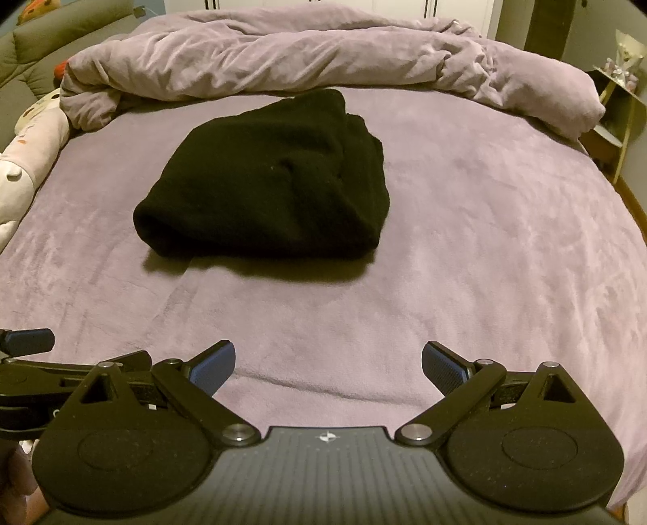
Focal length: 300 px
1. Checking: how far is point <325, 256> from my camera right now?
That's 12.1 in.
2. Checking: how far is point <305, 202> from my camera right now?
That's 10.8 in.
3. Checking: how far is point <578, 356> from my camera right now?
That's 9.6 in.
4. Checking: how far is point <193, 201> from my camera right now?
That's 10.9 in.
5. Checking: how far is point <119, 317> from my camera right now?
That's 11.0 in.
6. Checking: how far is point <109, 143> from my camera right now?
That's 20.5 in.
